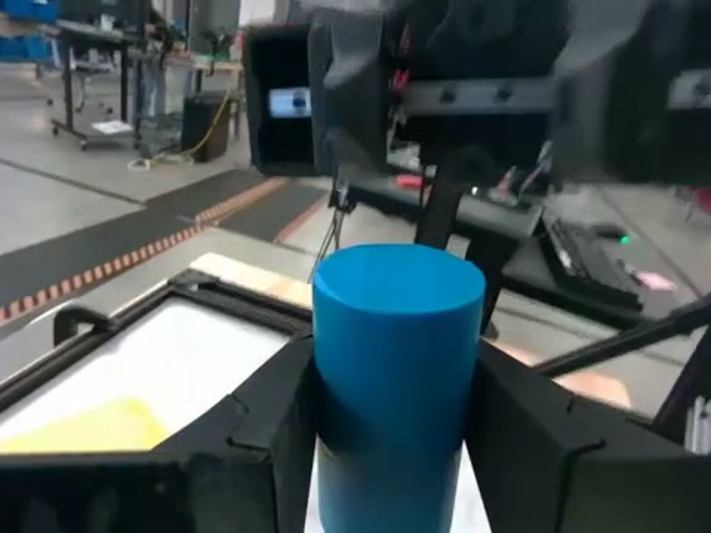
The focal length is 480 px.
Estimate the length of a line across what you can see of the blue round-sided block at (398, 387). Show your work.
Actual span ≈ 2.5 cm
Edges: (320, 387), (470, 387)
Span in pixels = 470 - 320 = 150 px
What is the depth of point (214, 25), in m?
4.823
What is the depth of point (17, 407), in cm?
49.5
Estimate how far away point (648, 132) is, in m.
0.146
